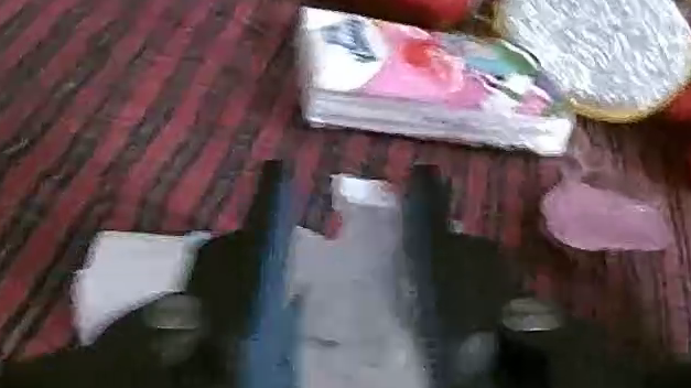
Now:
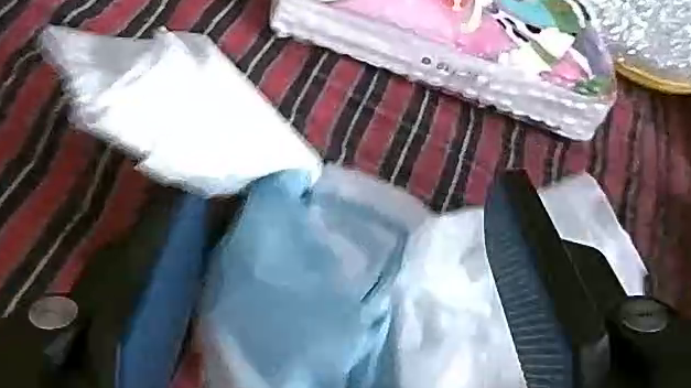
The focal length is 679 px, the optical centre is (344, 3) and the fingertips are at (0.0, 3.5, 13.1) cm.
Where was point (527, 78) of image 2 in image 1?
[505, 115]
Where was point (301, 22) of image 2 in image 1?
[329, 112]
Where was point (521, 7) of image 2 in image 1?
[488, 63]
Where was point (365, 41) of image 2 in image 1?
[379, 115]
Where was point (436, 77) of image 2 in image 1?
[438, 131]
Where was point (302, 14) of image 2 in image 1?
[329, 105]
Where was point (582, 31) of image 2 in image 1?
[538, 72]
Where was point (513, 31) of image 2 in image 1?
[486, 83]
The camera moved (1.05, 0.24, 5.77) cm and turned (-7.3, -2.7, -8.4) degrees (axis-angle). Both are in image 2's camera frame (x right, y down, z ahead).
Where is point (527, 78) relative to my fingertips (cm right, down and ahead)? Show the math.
In image 1: (505, 115)
Lens distortion: too large to triangulate
Depth by eye ≈ 19.4 cm
Right of the camera ≈ 5.4 cm
Down from the camera ≈ 2.2 cm
From the fingertips = (right, down, depth) − fingertips = (5.4, 2.2, 19.4) − (0.0, 3.5, 13.1) = (5.4, -1.3, 6.3) cm
Between the fingers? no
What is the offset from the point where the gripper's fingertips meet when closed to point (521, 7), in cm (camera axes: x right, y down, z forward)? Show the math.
In image 1: (488, 63)
Lens distortion: too large to triangulate
Depth by eye ≈ 20.4 cm
Right of the camera ≈ 5.5 cm
Down from the camera ≈ 0.1 cm
From the fingertips = (right, down, depth) − fingertips = (5.5, 0.1, 20.4) − (0.0, 3.5, 13.1) = (5.5, -3.4, 7.3) cm
Between the fingers? no
